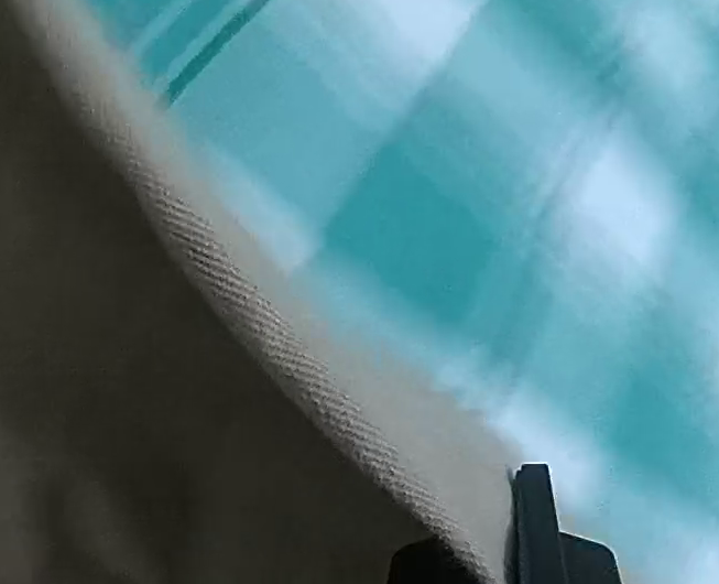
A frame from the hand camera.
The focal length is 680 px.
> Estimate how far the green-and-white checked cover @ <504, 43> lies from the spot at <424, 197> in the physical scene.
10.7 centimeters.
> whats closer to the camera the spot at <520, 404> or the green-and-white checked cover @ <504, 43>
The spot at <520, 404>.
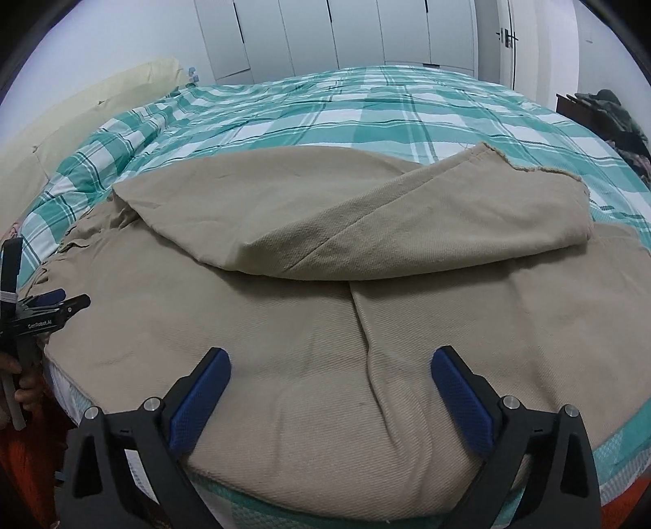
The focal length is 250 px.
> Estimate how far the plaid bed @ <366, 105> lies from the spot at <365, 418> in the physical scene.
47.6 centimeters.
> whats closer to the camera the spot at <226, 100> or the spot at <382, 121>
The spot at <382, 121>.
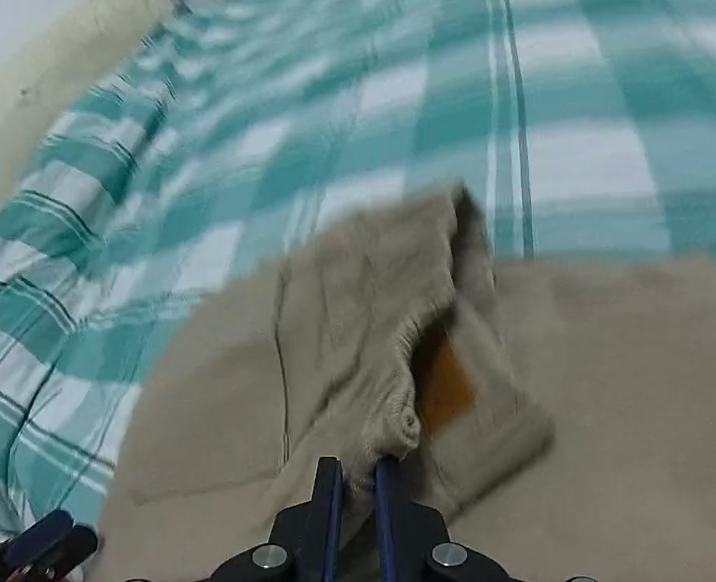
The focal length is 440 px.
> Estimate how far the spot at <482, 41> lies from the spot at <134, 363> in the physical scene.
46.1 centimeters.
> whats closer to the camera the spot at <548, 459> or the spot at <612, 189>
The spot at <548, 459>.
